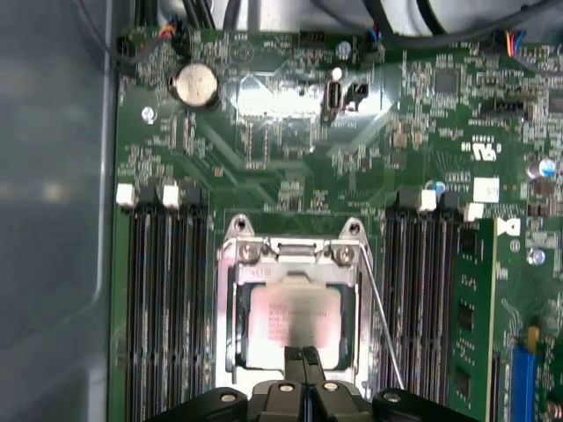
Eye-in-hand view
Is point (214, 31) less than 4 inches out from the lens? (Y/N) N
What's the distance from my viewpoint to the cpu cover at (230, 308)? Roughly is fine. 7 inches
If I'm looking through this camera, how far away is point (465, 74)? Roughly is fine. 7 inches
